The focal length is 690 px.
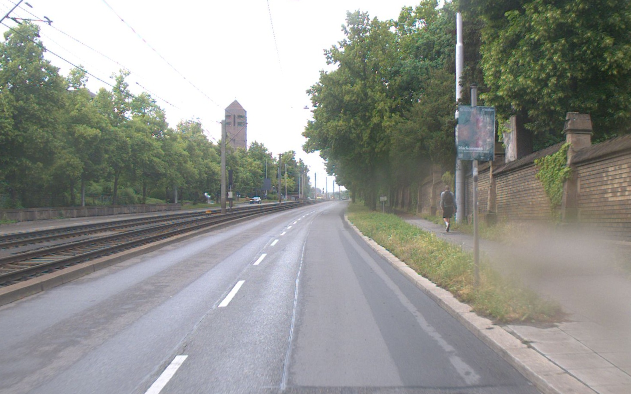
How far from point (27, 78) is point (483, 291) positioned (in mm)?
43564

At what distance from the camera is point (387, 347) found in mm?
7275

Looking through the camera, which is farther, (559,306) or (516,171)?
(516,171)

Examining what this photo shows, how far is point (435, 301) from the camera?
34.4ft

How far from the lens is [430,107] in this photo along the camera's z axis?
1909 inches

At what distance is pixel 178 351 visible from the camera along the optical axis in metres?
7.15

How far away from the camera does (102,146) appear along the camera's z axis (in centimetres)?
5743

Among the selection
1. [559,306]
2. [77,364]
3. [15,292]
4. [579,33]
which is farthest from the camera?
[579,33]

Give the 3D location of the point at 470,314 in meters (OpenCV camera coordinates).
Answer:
(1.96, 1.43, 8.72)

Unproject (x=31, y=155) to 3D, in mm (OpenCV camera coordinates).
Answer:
(-18788, -2613, 46293)

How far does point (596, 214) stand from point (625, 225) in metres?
1.63

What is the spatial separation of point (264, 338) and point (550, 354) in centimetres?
315

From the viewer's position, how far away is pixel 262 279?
13276 millimetres

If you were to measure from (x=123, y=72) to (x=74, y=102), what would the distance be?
37.5 feet

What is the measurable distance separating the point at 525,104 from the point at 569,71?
1.44 m

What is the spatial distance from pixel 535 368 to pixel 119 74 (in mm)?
66876

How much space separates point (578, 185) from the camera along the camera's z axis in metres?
15.1

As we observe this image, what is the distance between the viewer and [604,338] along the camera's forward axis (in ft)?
22.7

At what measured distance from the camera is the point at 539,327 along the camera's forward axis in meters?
7.64

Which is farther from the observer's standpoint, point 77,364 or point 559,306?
point 559,306

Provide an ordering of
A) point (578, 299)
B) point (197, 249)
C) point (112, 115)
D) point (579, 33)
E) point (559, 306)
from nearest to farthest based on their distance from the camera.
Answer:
point (559, 306)
point (578, 299)
point (579, 33)
point (197, 249)
point (112, 115)

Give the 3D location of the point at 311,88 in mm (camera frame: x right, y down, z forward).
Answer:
(-320, -8607, 57499)

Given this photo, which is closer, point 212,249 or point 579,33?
point 579,33
